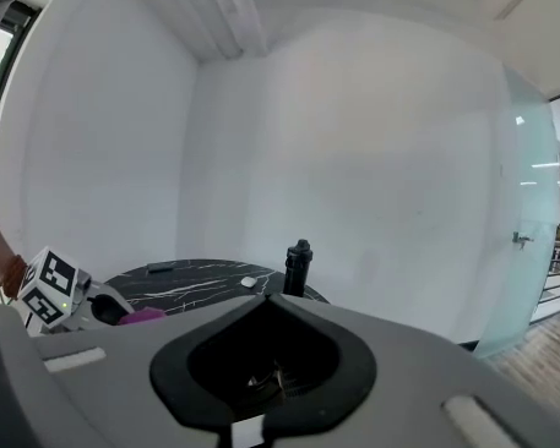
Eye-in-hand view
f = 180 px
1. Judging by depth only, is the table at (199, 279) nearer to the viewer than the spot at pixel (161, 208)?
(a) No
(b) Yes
b
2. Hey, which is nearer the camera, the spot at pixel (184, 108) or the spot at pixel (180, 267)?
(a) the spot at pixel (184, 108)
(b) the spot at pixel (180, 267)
b
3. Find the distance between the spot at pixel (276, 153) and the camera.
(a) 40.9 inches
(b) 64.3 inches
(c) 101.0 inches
a
